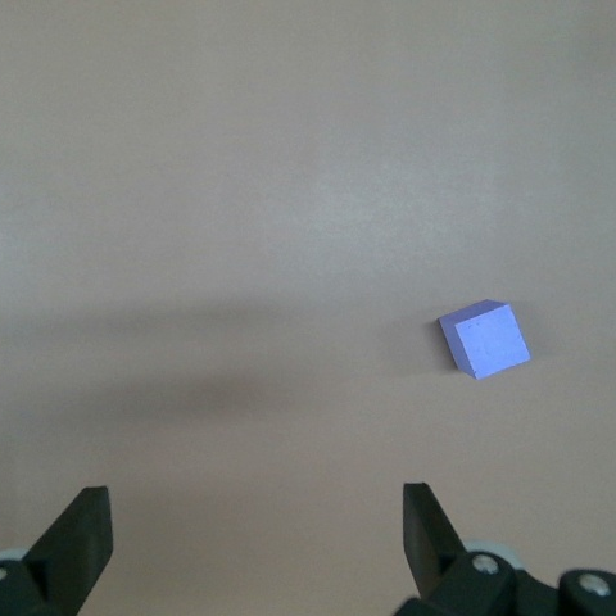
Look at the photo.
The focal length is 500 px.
> Is the target, the purple block seen at <484, 336>, left or right of where the fingers are?
right
> fingertips to the purple block seen at <484, 336>, forward component along the gripper's axis only in centimeters?
32.8 cm
